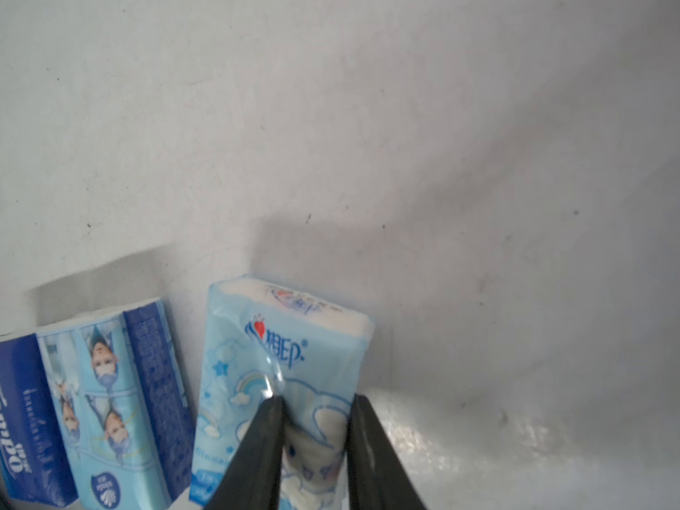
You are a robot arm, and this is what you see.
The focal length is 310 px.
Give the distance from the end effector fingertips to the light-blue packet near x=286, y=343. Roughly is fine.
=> 3 cm
